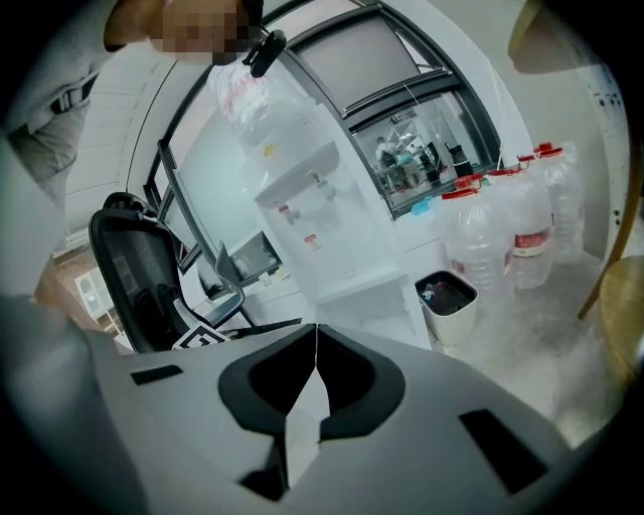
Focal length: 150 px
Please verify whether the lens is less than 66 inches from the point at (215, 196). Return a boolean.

true

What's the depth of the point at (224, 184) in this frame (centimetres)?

approximately 115.9 centimetres

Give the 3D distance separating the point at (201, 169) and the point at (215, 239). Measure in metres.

approximately 0.745 metres

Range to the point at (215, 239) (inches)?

approximately 56.7 inches

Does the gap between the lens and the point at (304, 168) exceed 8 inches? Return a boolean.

true

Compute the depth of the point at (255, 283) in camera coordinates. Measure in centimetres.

approximately 136.9 centimetres

